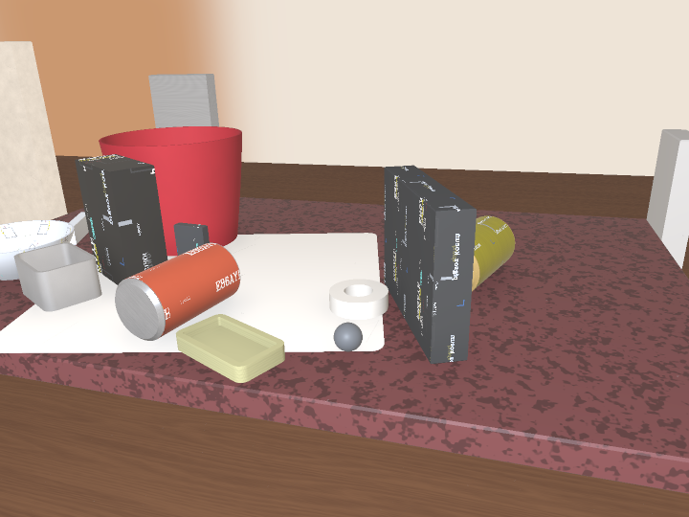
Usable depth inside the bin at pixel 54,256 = 4 cm
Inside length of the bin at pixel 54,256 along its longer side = 8 cm
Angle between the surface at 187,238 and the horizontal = 90°
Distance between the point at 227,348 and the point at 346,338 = 11 cm
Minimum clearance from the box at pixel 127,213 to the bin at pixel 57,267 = 2 cm
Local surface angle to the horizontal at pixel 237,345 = 0°
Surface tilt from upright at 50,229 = 28°
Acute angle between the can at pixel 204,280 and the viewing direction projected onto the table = 29°
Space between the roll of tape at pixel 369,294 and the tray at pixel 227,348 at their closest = 9 cm
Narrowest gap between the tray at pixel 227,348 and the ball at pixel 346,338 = 5 cm
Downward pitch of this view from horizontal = 21°
